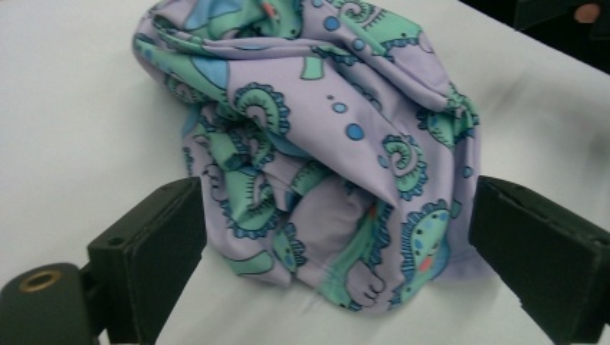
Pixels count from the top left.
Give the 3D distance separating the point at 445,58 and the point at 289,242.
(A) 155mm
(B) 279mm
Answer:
(B)
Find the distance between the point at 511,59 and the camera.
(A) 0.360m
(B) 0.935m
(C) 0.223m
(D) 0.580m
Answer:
(A)
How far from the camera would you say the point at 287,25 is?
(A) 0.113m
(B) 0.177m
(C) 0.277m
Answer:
(B)
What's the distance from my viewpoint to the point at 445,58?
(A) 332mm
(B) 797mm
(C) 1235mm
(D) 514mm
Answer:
(A)
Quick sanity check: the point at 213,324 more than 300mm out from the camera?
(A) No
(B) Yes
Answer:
(A)
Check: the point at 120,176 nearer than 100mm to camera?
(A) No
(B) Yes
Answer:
(A)
